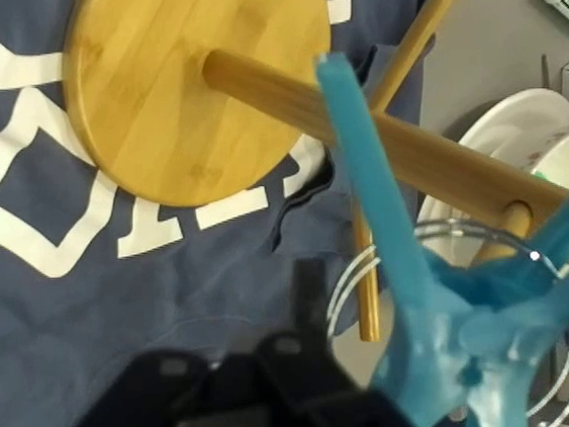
Kindly provide the distance between the light-blue peg at (466, 325) and point (226, 321). Give it in mm. No need to be exact. Answer in JSON.
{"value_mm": 356}
Kindly provide the distance between point (1, 121) and point (497, 139). Give it in mm. No need to be exact. Answer in JSON.
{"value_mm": 392}
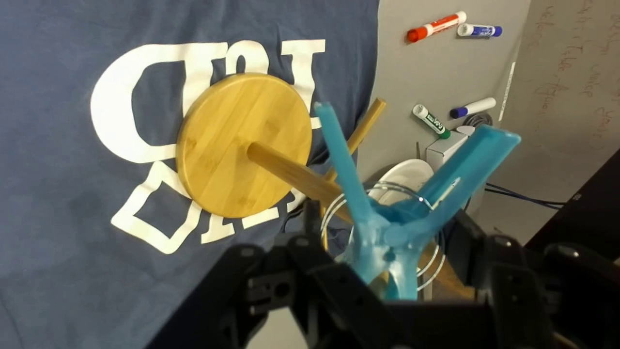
Kindly provide the distance between point (91, 133) and the peg at (342, 160). Give it in mm. No need to be exact. Answer in JSON.
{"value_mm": 229}
Kindly provide the distance between point (240, 236) and point (56, 224). Give it in mm. No need to be exact. Answer in JSON.
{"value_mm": 189}
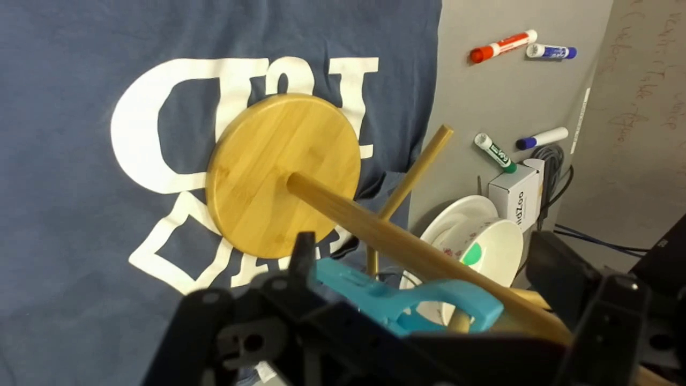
Kindly provide the distance between the short branch at (459, 321) and point (487, 70). Give it in mm. No need to be exact. Answer in JSON.
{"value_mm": 415}
Kindly provide the distance between the wooden stand at (412, 249) and the white lettering at (134, 134). Give it in mm. No need to be exact. Answer in JSON.
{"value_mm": 212}
